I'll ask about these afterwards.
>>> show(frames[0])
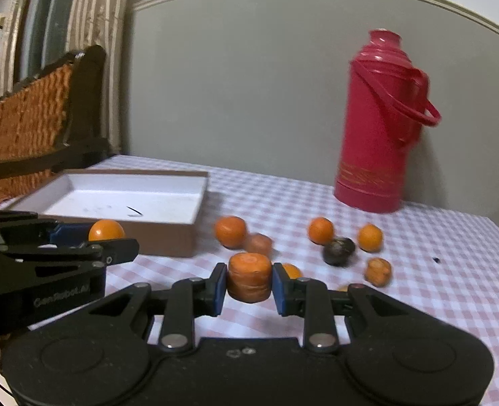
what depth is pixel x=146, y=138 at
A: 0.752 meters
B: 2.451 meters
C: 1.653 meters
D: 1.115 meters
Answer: A: 0.752 meters
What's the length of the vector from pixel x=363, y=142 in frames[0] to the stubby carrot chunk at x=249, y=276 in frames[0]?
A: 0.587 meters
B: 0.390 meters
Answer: B: 0.390 meters
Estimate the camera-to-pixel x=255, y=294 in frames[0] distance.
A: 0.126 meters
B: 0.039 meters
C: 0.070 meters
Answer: A: 0.126 meters
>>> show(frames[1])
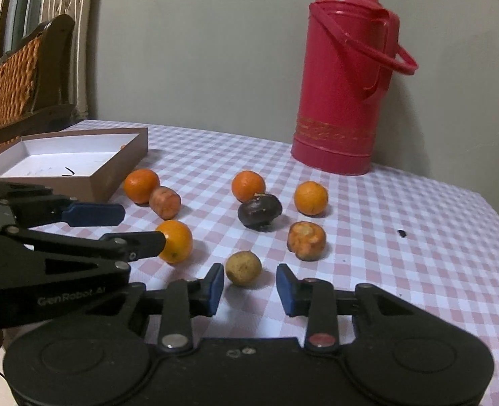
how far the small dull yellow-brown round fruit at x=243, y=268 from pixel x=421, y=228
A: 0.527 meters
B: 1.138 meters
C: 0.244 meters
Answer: C: 0.244 meters
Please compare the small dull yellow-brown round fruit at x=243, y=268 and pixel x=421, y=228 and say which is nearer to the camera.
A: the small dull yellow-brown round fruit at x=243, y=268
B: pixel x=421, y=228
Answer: A: the small dull yellow-brown round fruit at x=243, y=268
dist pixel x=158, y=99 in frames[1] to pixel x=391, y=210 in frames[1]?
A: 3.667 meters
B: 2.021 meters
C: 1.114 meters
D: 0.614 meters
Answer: D: 0.614 meters
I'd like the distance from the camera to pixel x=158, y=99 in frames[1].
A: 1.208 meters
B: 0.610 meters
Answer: B: 0.610 meters
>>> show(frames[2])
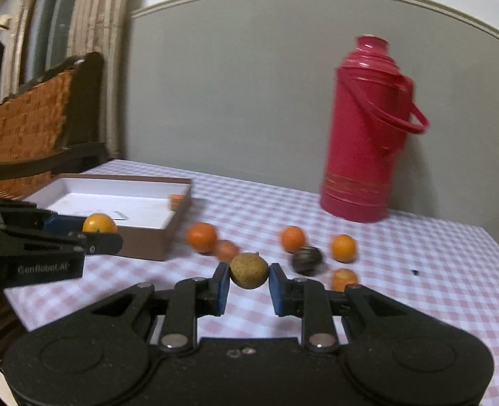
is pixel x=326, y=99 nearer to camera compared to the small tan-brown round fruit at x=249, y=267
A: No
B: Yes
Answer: A: No
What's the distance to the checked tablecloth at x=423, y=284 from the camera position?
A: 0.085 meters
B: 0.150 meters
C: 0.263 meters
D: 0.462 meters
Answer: C: 0.263 meters
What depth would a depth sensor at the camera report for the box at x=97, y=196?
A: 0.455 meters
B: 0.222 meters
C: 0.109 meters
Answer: A: 0.455 meters
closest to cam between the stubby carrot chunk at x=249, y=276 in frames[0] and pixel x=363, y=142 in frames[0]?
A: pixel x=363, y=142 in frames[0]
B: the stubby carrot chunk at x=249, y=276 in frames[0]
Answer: B: the stubby carrot chunk at x=249, y=276 in frames[0]
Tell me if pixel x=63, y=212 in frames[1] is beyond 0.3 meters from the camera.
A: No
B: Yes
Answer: A: No
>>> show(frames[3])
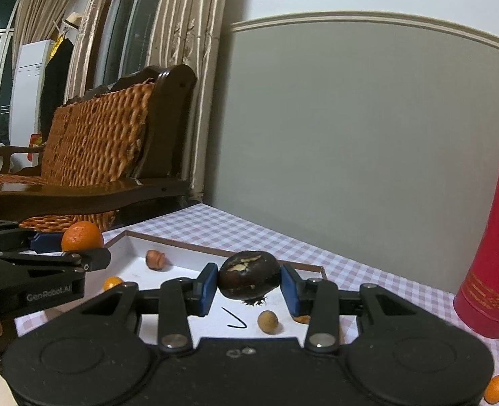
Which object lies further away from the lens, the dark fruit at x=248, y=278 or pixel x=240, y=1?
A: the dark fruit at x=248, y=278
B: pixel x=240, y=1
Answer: B: pixel x=240, y=1
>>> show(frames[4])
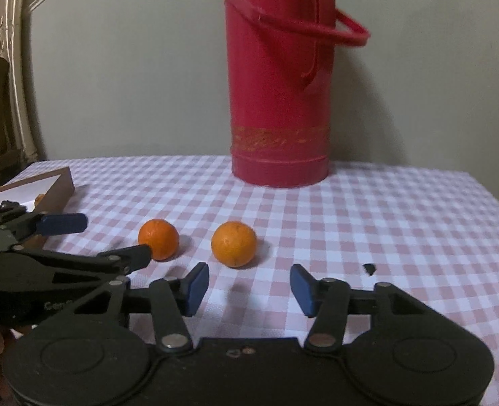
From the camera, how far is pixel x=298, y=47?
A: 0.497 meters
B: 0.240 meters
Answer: B: 0.240 meters
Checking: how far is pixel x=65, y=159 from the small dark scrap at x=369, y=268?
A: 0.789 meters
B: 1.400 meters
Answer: A: 0.789 meters
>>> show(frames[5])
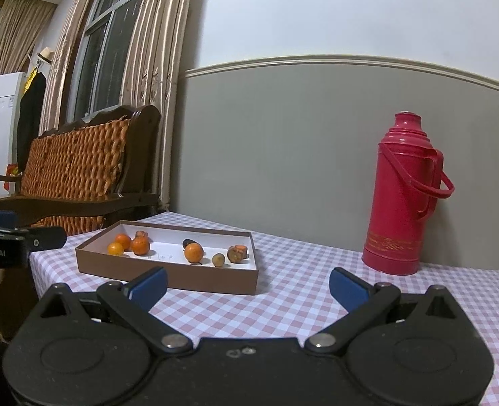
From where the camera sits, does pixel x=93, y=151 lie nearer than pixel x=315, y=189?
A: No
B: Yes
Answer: A: No
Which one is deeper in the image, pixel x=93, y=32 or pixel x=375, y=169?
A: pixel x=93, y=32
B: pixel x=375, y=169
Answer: A: pixel x=93, y=32
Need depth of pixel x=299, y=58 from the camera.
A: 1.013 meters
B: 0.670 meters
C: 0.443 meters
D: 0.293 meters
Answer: B: 0.670 meters
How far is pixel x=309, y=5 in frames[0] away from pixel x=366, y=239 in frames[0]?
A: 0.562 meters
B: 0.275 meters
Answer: A: 0.562 meters
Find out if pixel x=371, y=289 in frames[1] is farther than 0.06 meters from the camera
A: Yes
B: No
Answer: A: Yes
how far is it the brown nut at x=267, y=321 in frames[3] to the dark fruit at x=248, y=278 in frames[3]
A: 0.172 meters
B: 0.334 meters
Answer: A: 0.172 meters
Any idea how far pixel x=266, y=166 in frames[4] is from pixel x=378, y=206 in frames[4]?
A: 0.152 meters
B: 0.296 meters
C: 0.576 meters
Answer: A: 0.152 meters
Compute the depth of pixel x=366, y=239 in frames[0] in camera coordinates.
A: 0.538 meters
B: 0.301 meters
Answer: B: 0.301 meters
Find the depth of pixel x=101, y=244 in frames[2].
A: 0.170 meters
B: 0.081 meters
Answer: A: 0.170 meters
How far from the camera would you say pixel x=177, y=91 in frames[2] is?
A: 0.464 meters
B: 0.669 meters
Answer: B: 0.669 meters
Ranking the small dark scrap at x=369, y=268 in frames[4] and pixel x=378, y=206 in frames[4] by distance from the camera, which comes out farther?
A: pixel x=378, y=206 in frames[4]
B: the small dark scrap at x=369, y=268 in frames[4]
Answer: A: pixel x=378, y=206 in frames[4]
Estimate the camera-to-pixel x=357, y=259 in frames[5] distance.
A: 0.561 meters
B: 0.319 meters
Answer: A: 0.561 meters
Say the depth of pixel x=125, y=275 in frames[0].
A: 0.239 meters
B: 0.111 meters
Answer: A: 0.239 meters
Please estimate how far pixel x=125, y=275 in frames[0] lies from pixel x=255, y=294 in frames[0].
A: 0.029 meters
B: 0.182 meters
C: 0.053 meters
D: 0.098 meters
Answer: B: 0.182 meters
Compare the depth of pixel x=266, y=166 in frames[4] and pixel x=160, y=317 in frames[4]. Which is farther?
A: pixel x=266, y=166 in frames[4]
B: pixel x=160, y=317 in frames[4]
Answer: A: pixel x=266, y=166 in frames[4]
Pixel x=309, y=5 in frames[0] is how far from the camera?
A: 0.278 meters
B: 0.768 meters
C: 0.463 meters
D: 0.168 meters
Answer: C: 0.463 meters
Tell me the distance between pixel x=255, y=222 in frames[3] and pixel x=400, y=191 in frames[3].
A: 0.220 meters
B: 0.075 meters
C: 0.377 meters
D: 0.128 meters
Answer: C: 0.377 meters
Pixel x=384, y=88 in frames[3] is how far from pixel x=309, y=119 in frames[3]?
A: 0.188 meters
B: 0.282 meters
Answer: A: 0.188 meters
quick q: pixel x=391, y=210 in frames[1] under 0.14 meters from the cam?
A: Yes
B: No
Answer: B: No
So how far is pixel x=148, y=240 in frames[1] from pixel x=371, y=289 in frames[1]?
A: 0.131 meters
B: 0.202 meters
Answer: A: 0.131 meters
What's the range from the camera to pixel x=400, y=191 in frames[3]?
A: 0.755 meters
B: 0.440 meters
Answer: B: 0.440 meters
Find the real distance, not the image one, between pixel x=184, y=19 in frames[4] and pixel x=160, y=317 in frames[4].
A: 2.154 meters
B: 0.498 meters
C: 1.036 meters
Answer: B: 0.498 meters
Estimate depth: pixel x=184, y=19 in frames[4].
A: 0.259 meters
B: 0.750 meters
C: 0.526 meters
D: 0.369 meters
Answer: D: 0.369 meters
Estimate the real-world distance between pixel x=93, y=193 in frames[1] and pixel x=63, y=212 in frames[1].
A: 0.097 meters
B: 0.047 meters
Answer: A: 0.097 meters
